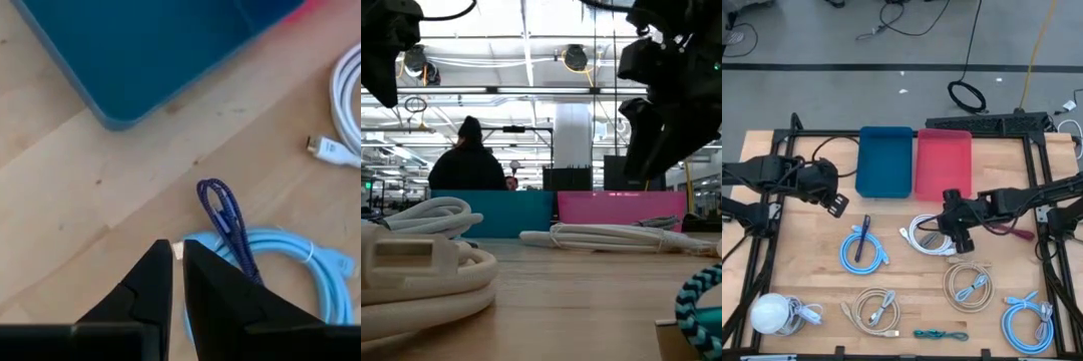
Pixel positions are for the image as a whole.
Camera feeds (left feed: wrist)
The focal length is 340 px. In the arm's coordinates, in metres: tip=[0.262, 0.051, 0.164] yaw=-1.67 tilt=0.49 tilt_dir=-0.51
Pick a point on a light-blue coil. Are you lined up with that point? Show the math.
Light-blue coil: pixel (309, 274)
Going straight down, the gripper lands at: (113, 234)
Gap right in the picture ~ 0.175 m
Gap up in the picture ~ -0.038 m
Picture right, in the arm's axes = (cos(yaw), sin(yaw)) = (cos(-1.67), sin(-1.67)) = (-0.099, -0.995)
Picture up, in the arm's axes = (-sin(yaw), cos(yaw)) = (0.995, -0.099)
Move = gap right * picture right + gap up * picture up = 0.175 * (-0.099, -0.995) + (-0.038) * (0.995, -0.099) = (-0.055, -0.170) m
Goal = tip + move = (0.262, 0.051) + (-0.055, -0.170) = (0.207, -0.119) m
Length of the move = sqrt((-0.055)**2 + (-0.170)**2) = 0.179 m
Lined up (within 0.02 m)? 0.179 >= 0.02, so no
